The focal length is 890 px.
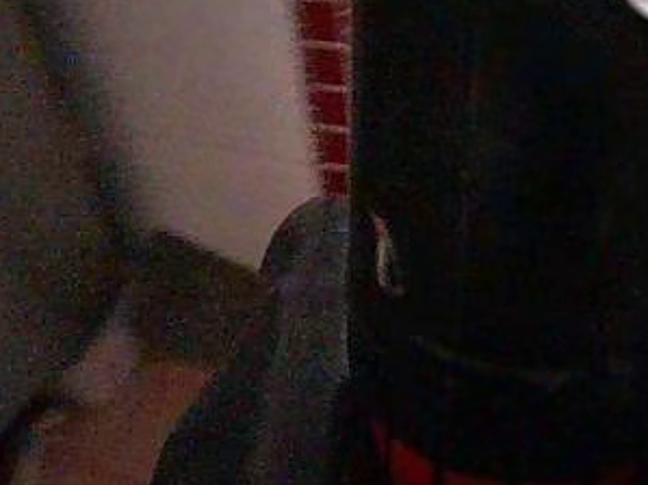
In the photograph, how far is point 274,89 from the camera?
0.890 m

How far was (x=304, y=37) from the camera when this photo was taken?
84.5 centimetres

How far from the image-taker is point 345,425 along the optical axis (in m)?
0.064

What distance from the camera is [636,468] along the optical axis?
0.201 feet

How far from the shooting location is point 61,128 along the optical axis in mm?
971

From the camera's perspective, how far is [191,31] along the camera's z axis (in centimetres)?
91.2

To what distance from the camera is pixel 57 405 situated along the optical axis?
101.4 centimetres

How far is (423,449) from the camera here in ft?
0.199

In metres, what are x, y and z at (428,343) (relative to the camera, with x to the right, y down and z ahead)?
(0.007, 0.006, 0.057)

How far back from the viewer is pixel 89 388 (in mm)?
1010
